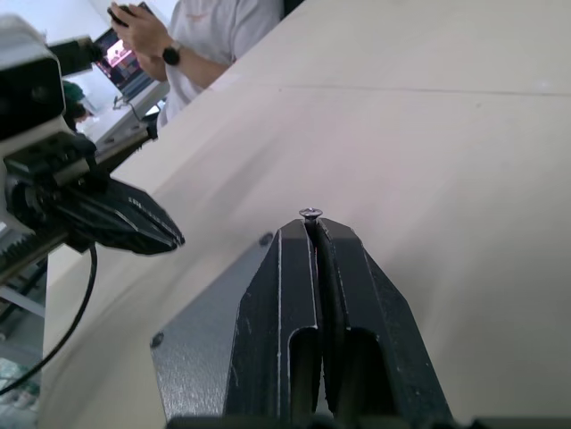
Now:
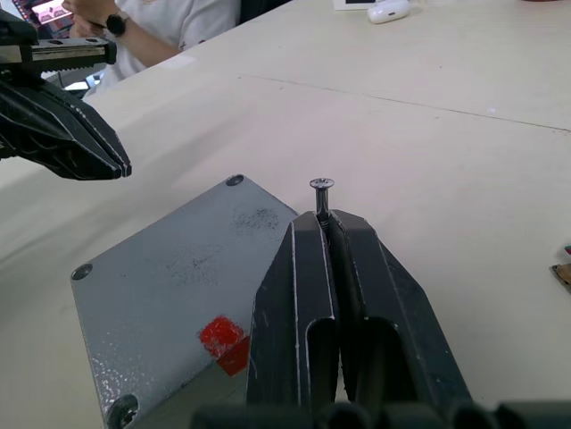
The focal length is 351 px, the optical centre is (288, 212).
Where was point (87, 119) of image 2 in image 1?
[143, 207]
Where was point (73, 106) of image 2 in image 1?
[131, 199]
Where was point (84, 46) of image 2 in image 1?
[130, 136]
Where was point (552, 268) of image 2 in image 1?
out of view
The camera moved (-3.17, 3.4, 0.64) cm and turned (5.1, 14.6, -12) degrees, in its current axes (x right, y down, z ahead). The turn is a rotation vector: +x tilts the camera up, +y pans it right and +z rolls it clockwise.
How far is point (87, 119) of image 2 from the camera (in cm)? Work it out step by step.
Match in image 1: (143, 207)
Lens distortion: small
With the camera's turn undone = (143, 207) rotated by (-5.1, -14.6, 12) degrees = (26, 195)
Parallax in y = 195 - 119 = 76 px
Pixels from centre = 195 - 212 = -17 px
Depth = (focal length * move down - pixels from centre * move ahead) / parallax = (351 * 3.4 - (-17) * 0.64) / 76 = (1193.4 - (-10.88)) / 76 = 1204.28 / 76 = 15.8 cm
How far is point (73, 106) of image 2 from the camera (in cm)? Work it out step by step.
Match in image 1: (131, 199)
Lens distortion: small
With the camera's turn undone = (131, 199) rotated by (-5.1, -14.6, 12) degrees = (13, 183)
Parallax in y = 183 - 106 = 77 px
Pixels from centre = 183 - 212 = -29 px
Depth = (focal length * move down - pixels from centre * move ahead) / parallax = (351 * 3.4 - (-29) * 0.64) / 77 = (1193.4 - (-18.56)) / 77 = 1211.96 / 77 = 15.7 cm
